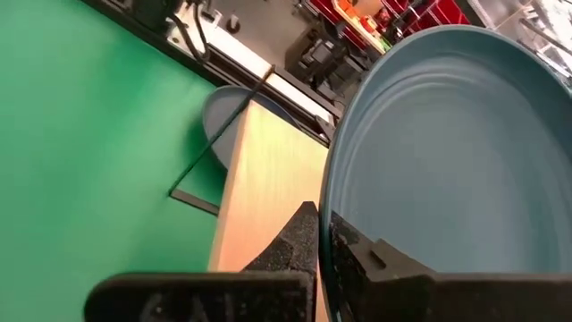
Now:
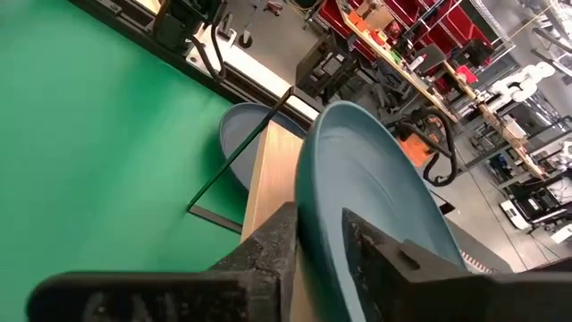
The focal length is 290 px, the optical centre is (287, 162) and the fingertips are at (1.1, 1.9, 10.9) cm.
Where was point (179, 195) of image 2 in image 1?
[161, 178]
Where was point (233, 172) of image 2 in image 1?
[216, 154]
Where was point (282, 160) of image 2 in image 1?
[263, 140]
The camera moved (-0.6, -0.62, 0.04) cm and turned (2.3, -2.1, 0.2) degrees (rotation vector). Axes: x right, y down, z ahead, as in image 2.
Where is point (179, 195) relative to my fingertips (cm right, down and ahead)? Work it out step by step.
Same point in image 1: (161, 178)
Lens distortion: small
Corrected for the turn = (161, 178) rotated by (-2.3, 2.1, -0.2) degrees = (173, 190)
Disparity in x = 173 − 179 = -6 px, too small to triangulate
Depth by eye ≈ 30.0 cm
Right of the camera = (x − centre x) × depth / focal length = (179 − 287) × 30.0 / 290 = -11.2 cm
Down from the camera = (y − centre y) × depth / focal length = (195 − 162) × 30.0 / 290 = 3.4 cm
From the fingertips = (right, down, depth) − fingertips = (-11.2, 3.4, 30.0) − (1.1, 1.9, 10.9) = (-12.3, 1.5, 19.1) cm
If I closed now, would that point be between the fingertips? no
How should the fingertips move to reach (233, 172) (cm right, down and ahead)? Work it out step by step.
Same point in image 1: (216, 154)
Lens distortion: small
Corrected for the turn = (216, 154) rotated by (-2.3, 2.1, -0.2) degrees = (227, 166)
Disparity in x = 227 − 233 = -6 px, too small to triangulate
Depth by eye ≈ 33.6 cm
Right of the camera = (x − centre x) × depth / focal length = (233 − 287) × 33.6 / 290 = -6.3 cm
Down from the camera = (y − centre y) × depth / focal length = (172 − 162) × 33.6 / 290 = 1.2 cm
From the fingertips = (right, down, depth) − fingertips = (-6.3, 1.2, 33.6) − (1.1, 1.9, 10.9) = (-7.4, -0.7, 22.7) cm
If I closed now, would that point be between the fingertips? no
